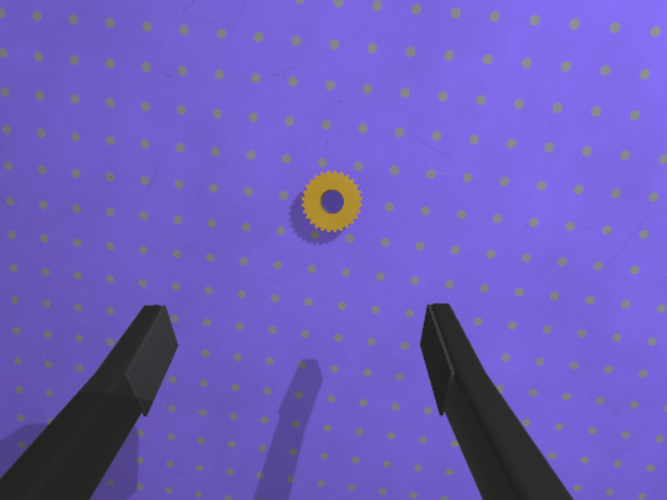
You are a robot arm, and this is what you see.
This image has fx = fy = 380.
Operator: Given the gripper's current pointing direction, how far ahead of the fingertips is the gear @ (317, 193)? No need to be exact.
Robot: About 9 cm.
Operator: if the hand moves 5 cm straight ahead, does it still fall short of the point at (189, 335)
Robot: Yes.
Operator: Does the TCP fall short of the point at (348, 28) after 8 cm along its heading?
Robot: Yes.
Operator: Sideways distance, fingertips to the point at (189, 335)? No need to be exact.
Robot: Left by 7 cm.
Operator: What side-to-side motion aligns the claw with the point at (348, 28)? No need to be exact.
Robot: Right by 2 cm.
